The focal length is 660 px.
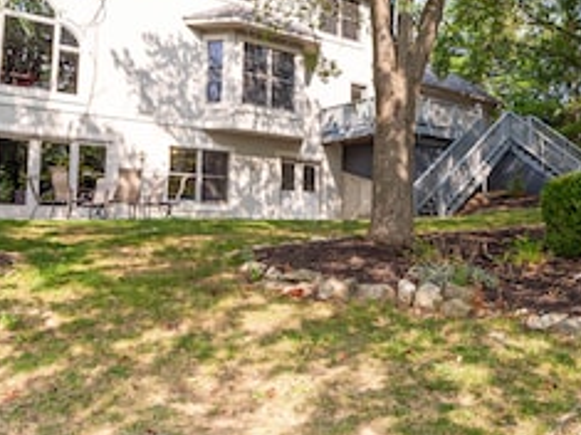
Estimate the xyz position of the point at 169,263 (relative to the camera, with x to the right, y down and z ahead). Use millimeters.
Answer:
(-1303, 504, 8041)

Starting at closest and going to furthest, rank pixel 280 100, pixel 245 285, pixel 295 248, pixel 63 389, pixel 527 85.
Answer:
pixel 63 389, pixel 245 285, pixel 295 248, pixel 280 100, pixel 527 85

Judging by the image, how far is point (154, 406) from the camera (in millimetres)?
4184

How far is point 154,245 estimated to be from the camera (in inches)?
372

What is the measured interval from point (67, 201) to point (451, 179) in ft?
30.9

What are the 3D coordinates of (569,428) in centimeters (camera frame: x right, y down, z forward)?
(153, 115, 344)

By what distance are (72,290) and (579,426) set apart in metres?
5.02

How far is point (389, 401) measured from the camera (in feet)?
13.0

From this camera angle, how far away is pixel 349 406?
3943 millimetres

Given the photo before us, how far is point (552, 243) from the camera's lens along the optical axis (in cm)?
728

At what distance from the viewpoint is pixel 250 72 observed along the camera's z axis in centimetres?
1916

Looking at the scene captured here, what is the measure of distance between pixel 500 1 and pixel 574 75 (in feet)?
30.4

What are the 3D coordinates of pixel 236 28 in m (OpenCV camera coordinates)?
(-1.33, -5.21, 18.27)

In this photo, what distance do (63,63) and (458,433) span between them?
1555cm

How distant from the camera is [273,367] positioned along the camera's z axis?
183 inches

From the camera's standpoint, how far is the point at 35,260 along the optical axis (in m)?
8.53

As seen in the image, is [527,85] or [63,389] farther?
[527,85]

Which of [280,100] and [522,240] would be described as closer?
[522,240]

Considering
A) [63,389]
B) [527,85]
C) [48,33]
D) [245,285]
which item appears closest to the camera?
[63,389]

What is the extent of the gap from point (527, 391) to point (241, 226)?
8.57 meters

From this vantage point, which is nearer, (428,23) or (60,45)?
(428,23)

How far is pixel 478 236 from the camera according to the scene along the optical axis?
887cm

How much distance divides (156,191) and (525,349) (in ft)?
47.0
